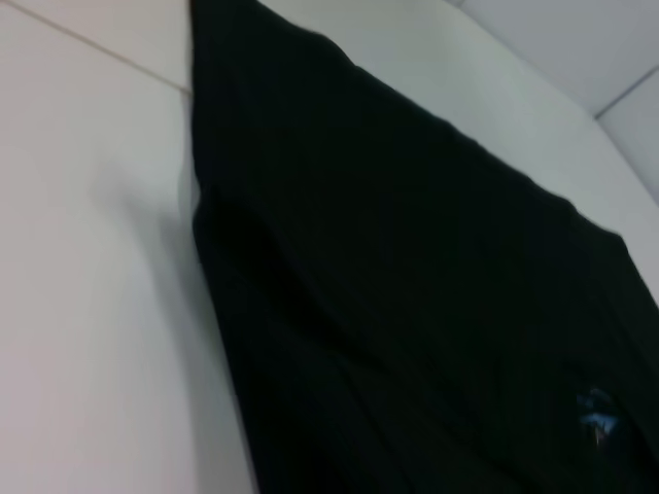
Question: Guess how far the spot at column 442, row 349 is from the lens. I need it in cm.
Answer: It's roughly 31.5 centimeters from the lens.

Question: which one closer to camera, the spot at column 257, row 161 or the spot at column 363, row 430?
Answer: That would be the spot at column 363, row 430.

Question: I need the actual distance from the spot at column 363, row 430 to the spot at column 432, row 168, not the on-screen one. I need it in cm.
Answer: Best guess: 27.4 centimeters.

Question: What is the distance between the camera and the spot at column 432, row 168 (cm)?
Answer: Estimated at 46.7 centimeters.

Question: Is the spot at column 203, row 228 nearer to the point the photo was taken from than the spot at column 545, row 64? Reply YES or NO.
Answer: YES

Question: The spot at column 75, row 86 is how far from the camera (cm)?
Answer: 26.0 centimeters.

